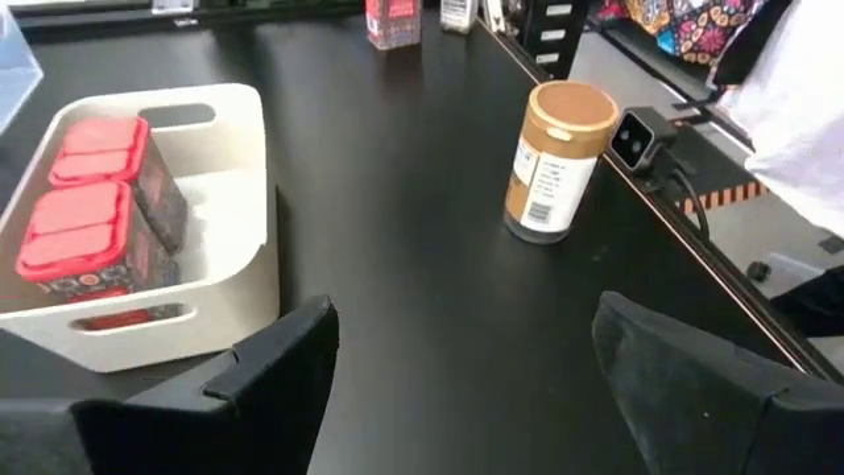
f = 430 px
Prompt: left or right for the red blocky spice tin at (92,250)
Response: The red blocky spice tin at (92,250)? left.

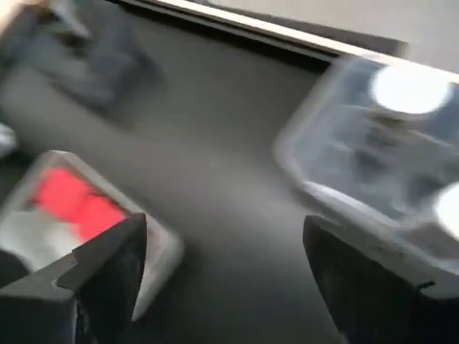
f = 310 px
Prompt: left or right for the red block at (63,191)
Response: The red block at (63,191)? left.

